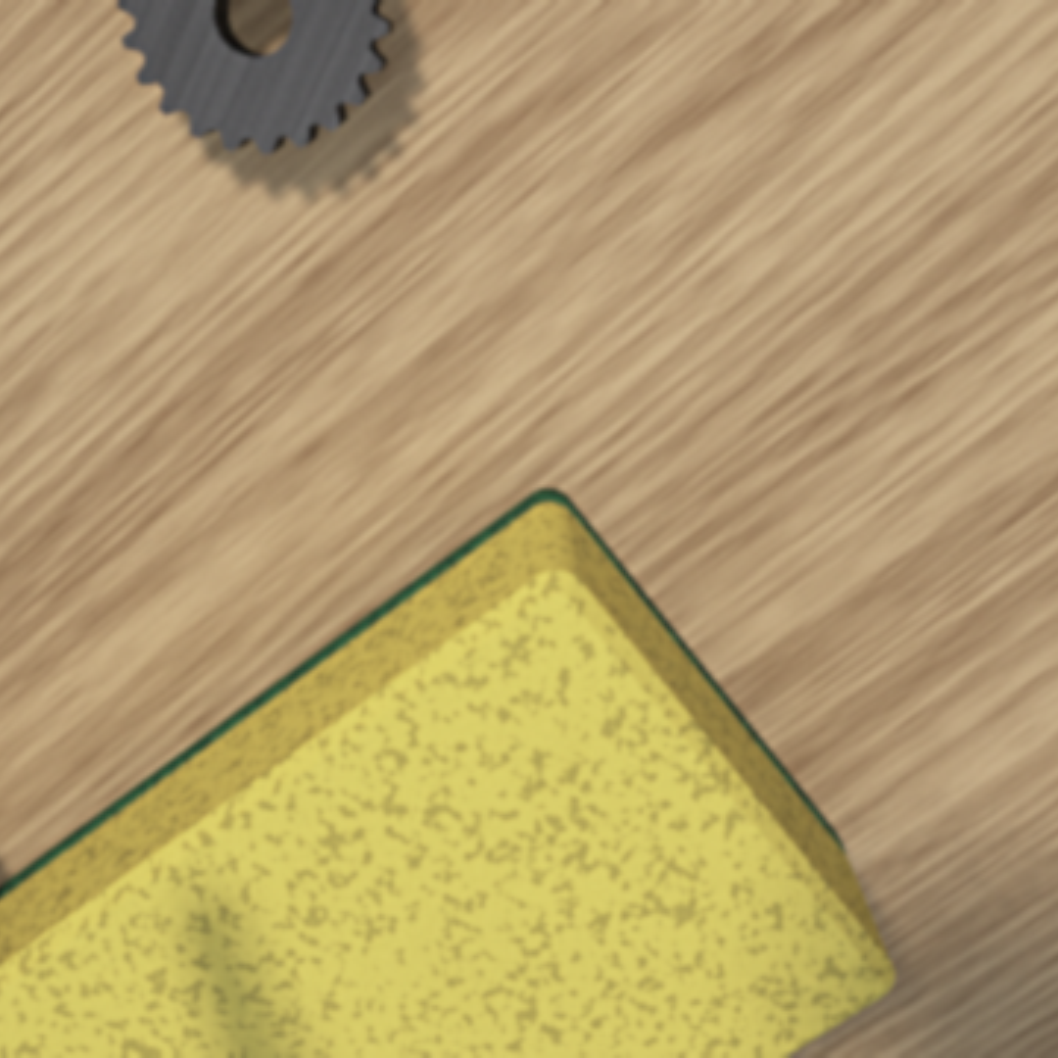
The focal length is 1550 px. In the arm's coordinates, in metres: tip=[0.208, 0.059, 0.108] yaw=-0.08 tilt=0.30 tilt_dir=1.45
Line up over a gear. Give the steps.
Gear: pixel (251, 83)
Spot straight below the gripper: (513, 604)
Gap right in the picture ~ -0.032 m
Gap up in the picture ~ 0.058 m
Picture right, in the arm's axes = (cos(yaw), sin(yaw)) = (cos(-0.08), sin(-0.08)) = (0.997, -0.080)
Picture up, in the arm's axes = (-sin(yaw), cos(yaw)) = (0.080, 0.997)
Move = gap right * picture right + gap up * picture up = -0.032 * (0.997, -0.080) + 0.058 * (0.080, 0.997) = (-0.027, 0.060) m
Goal = tip + move = (0.208, 0.059) + (-0.027, 0.060) = (0.181, 0.119) m
Distance to move = sqrt((-0.027)**2 + 0.060**2) = 0.066 m
Lined up before moving (within 0.02 m)? 0.066 >= 0.02, so no
